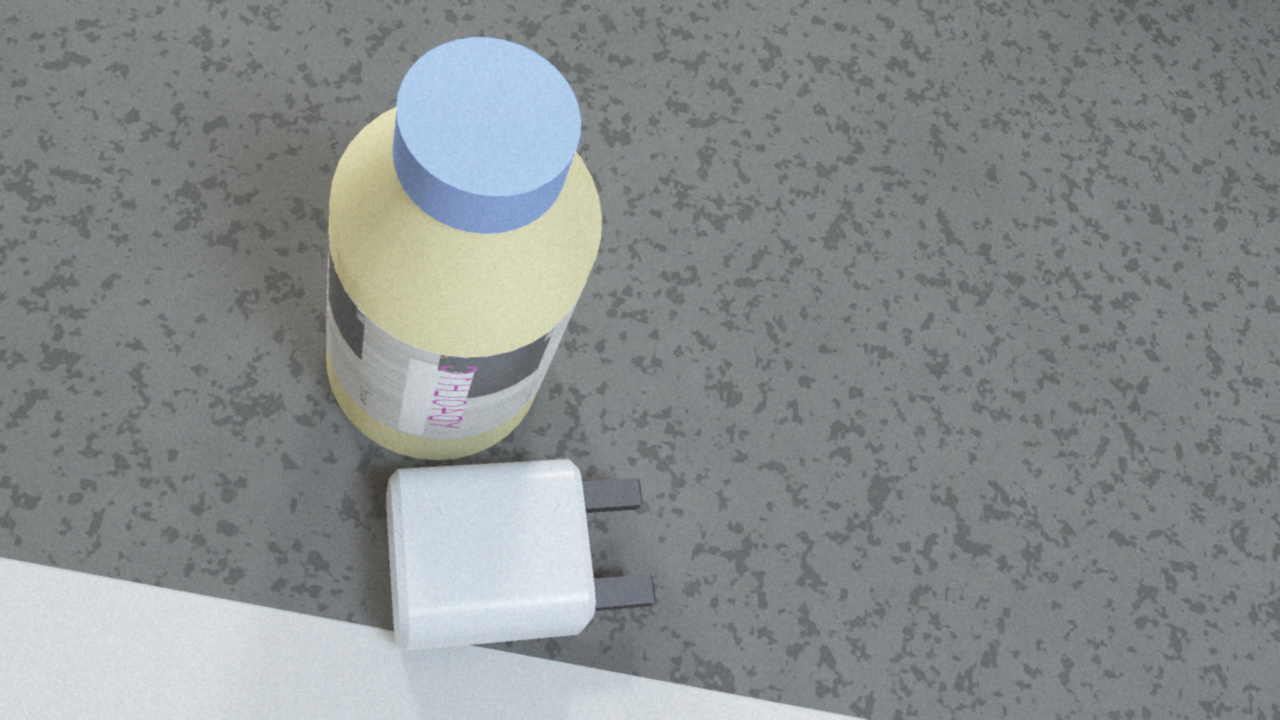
(1) is the bottle at pixel (457, 249) nearer to camera compared to the plug at pixel (501, 552)
Return JSON.
Solution: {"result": true}
(2) For point (550, 75) and point (300, 90), which is farther from the camera? Return JSON.
Solution: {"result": "point (300, 90)"}
(3) How far is the bottle at pixel (457, 249) to the plug at pixel (501, 552)? (in mm) Return JSON.
Solution: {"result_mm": 77}
(4) Check if point (403, 90) is closer to camera than point (632, 717). Return JSON.
Solution: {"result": true}
(5) Depth check: which is nearer the camera, point (530, 102) or point (276, 51)? Return JSON.
Solution: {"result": "point (530, 102)"}
(6) depth from camera for point (861, 646)
(in mm) Return JSON.
Solution: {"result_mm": 304}
